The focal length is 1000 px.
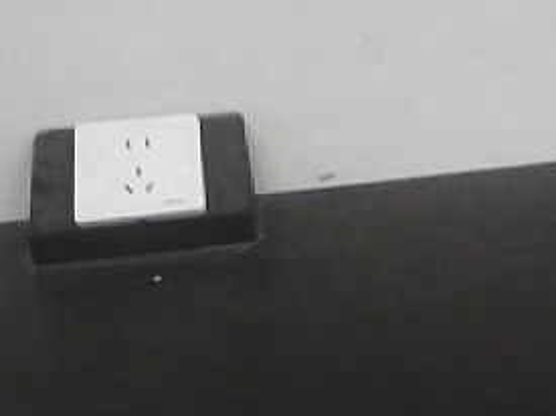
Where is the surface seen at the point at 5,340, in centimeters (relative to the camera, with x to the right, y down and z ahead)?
(-15.6, 7.8, 60.6)

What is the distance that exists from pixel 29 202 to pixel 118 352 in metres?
0.177

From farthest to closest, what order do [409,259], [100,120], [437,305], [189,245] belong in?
[100,120] > [189,245] > [409,259] > [437,305]

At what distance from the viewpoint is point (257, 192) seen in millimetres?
783

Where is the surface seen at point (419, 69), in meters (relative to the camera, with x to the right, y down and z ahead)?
(0.106, -0.104, 0.747)

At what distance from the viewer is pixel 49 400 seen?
21.14 inches

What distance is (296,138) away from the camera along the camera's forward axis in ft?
2.509

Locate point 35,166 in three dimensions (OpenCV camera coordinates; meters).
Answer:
(-0.166, -0.028, 0.729)

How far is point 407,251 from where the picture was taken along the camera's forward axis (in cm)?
65.3

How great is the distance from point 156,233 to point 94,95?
12.0 centimetres

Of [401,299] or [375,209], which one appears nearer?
[401,299]

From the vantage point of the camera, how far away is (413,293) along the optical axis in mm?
599

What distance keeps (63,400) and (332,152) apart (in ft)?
1.030

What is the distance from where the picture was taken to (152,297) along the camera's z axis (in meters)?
0.634

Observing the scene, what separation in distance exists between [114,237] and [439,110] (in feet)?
0.850

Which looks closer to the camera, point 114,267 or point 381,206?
point 114,267

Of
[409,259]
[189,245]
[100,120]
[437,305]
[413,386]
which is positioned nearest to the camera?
[413,386]

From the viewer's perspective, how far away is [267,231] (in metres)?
0.711

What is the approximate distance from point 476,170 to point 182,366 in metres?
0.326

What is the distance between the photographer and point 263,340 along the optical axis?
568mm

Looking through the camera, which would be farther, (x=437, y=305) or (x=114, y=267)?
(x=114, y=267)

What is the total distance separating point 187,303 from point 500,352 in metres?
0.199

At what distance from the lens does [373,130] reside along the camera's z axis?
30.07 inches
